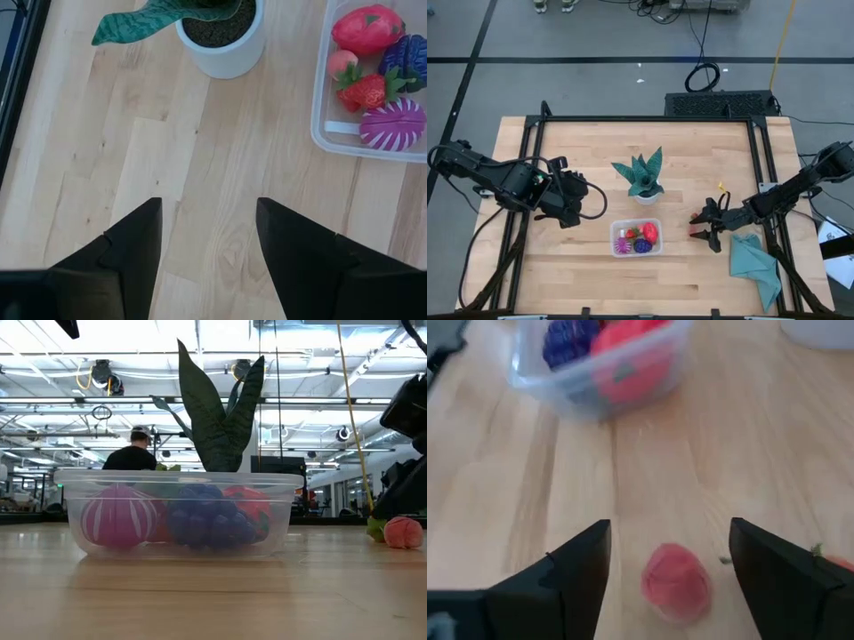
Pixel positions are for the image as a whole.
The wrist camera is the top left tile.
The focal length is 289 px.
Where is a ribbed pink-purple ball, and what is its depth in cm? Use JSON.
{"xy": [393, 124], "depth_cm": 27.5}
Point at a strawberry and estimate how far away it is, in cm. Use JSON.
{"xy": [366, 91], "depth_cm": 27.8}
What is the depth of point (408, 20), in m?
0.319
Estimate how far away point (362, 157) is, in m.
0.319
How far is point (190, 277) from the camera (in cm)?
36.0
